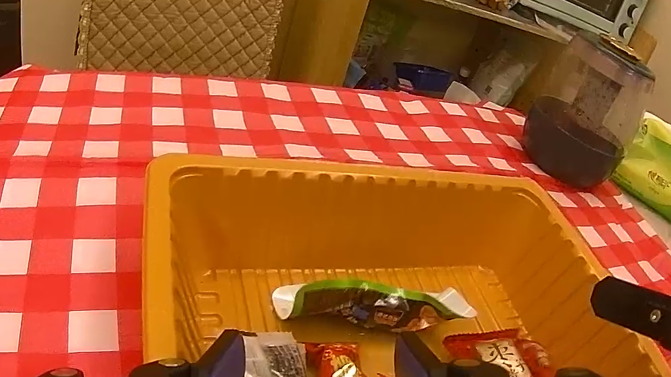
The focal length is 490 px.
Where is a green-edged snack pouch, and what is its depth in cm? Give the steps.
Pixel: (373, 305)
Opposite edges: (272, 295), (475, 313)
Size in the image = √((475 - 272)² + (313 - 295)²) = 204 px
Physical size ≈ 12.3 cm
Depth = focal length × physical size / size in the image = 490 × 12.3 / 204 = 29.5 cm
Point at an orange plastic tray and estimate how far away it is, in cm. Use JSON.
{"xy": [233, 230], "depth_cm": 29.3}
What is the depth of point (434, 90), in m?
1.252
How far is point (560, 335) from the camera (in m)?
0.302
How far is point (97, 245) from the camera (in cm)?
28.8
